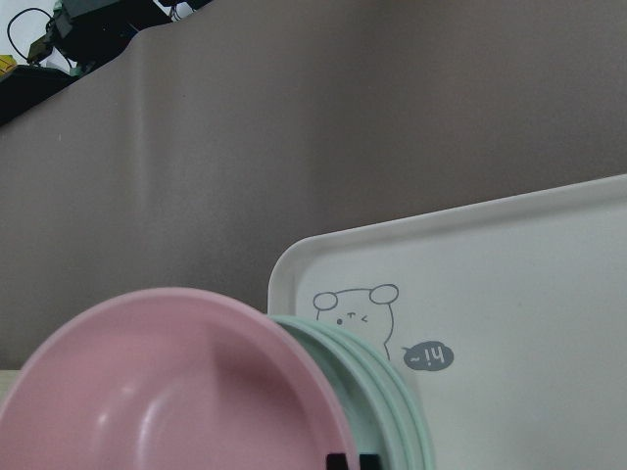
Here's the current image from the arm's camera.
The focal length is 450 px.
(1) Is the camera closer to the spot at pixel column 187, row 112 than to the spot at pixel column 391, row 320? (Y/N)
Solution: N.
